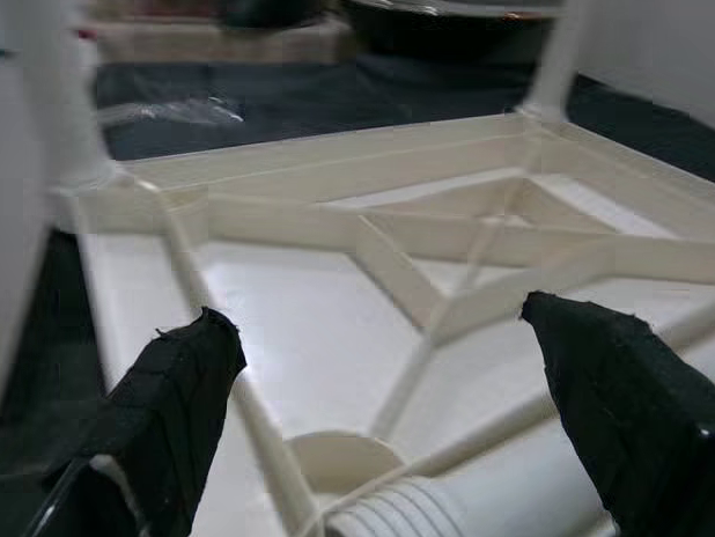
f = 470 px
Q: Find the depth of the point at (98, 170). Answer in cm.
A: ~33.2 cm
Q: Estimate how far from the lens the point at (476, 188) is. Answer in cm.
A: ~41.3 cm
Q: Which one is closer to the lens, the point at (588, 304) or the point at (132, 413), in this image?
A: the point at (132, 413)
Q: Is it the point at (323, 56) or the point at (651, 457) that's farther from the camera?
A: the point at (323, 56)
